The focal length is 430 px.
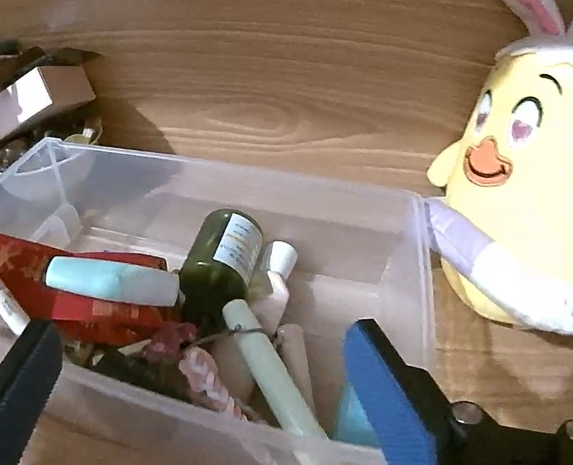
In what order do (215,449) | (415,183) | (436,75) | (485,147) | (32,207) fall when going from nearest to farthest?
(215,449) < (485,147) < (32,207) < (436,75) < (415,183)

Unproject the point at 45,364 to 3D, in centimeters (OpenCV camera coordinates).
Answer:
(-5.8, 3.3, 8.9)

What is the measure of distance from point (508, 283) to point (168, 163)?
8.21 inches

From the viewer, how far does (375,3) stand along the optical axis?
27.6 centimetres

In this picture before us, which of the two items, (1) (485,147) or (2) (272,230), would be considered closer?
(1) (485,147)

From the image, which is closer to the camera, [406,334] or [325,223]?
[406,334]

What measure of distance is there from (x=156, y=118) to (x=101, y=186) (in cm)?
10.1

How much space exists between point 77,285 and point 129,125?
7.98 inches

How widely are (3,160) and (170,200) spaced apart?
156 mm

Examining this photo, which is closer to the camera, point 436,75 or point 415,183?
point 436,75

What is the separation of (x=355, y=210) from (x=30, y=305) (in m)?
0.194

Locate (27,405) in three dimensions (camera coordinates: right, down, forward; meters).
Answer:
(-0.055, 0.039, 0.076)

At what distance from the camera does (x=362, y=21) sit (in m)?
0.287

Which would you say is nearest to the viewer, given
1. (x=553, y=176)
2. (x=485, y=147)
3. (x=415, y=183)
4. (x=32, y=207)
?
(x=553, y=176)

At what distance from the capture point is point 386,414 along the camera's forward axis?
0.089m

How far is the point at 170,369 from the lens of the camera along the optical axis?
199 mm

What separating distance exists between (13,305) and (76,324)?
3.5cm

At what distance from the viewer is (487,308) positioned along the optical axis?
233mm

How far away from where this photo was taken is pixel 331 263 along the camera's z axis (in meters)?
0.287

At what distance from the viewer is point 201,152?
0.371m

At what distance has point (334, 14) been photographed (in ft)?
0.937

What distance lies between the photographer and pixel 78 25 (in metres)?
0.303

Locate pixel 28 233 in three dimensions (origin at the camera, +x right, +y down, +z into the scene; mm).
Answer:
(-179, 2, 260)
